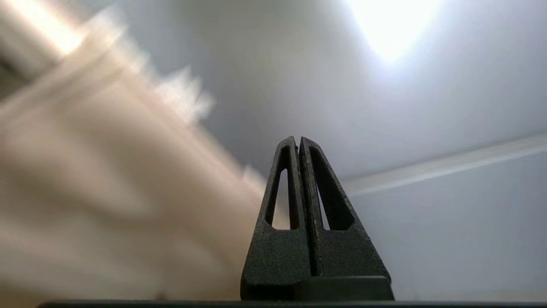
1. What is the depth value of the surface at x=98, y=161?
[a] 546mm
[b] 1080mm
a
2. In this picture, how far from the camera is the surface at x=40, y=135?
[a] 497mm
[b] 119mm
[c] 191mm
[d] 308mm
a
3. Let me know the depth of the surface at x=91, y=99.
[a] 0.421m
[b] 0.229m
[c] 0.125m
a
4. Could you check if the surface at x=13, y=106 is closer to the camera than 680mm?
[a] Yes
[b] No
a
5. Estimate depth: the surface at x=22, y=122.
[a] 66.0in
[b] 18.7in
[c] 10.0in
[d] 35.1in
b
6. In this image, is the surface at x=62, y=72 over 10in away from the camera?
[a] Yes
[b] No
a
